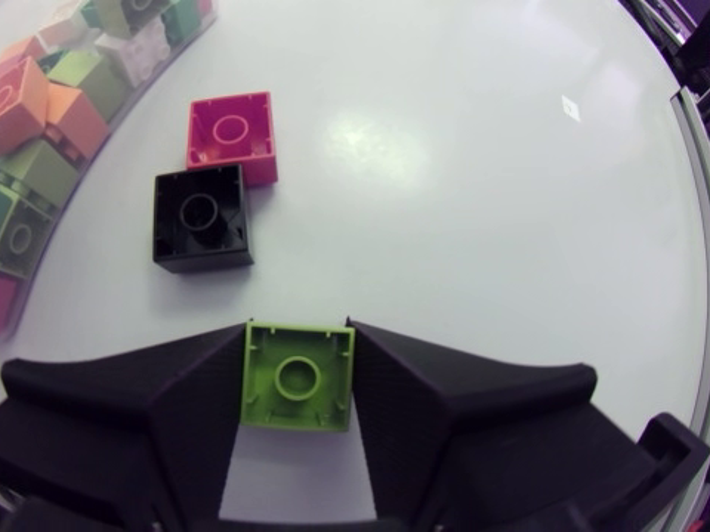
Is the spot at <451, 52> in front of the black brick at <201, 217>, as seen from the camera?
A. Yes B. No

B

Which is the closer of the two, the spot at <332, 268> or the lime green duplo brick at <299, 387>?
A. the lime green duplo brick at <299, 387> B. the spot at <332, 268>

A

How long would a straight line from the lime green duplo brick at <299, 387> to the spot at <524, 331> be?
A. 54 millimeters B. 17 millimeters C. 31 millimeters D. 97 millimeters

D

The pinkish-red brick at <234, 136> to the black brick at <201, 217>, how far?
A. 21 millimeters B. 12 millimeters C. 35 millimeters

C

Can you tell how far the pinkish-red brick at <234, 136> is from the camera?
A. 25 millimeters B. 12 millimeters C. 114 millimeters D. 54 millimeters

C

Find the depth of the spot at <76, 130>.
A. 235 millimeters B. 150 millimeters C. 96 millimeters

C

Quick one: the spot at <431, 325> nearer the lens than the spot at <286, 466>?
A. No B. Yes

A

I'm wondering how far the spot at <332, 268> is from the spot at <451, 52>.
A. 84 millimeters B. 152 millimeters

B

